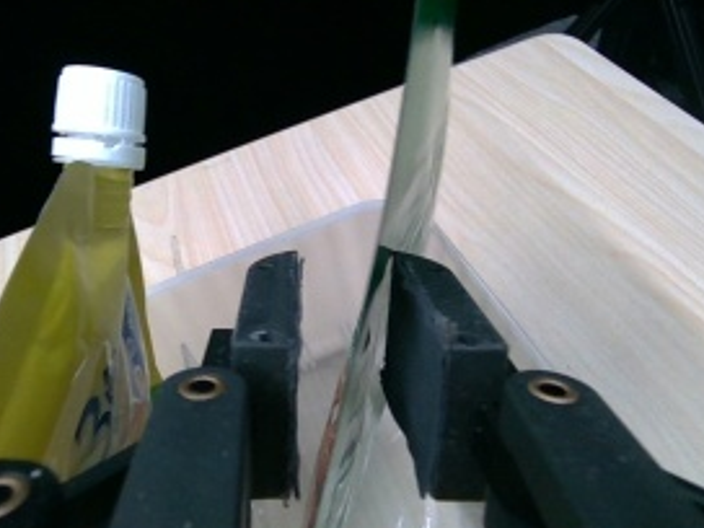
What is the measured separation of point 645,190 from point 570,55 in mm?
146

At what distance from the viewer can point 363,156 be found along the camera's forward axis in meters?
0.402

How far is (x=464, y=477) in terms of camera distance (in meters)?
0.080

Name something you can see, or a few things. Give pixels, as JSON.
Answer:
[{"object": "thin green packet", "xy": [412, 141]}]

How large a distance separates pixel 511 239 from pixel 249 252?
172mm

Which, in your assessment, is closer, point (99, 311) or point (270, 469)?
point (270, 469)

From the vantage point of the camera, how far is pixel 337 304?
0.950ft

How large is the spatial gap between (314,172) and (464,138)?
10.7 cm

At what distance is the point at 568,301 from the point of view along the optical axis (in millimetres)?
316

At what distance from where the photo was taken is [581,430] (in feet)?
0.210

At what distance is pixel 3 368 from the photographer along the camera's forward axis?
0.243 ft

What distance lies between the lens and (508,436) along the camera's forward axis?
69mm

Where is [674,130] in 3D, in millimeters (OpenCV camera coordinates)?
(207, -87, 388)

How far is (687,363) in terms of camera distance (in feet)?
0.951

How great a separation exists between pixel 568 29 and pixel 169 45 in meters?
0.870

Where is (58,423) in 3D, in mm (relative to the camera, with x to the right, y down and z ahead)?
(-46, 25, 83)

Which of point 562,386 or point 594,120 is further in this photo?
point 594,120
